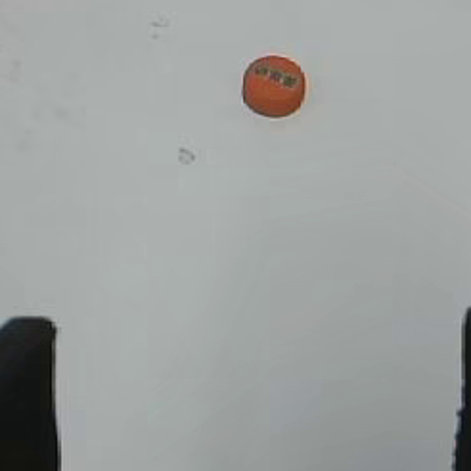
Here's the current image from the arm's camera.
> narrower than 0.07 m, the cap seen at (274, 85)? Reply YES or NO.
YES
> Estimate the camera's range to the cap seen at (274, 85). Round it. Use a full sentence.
The cap seen at (274, 85) sits 42 cm from the camera.
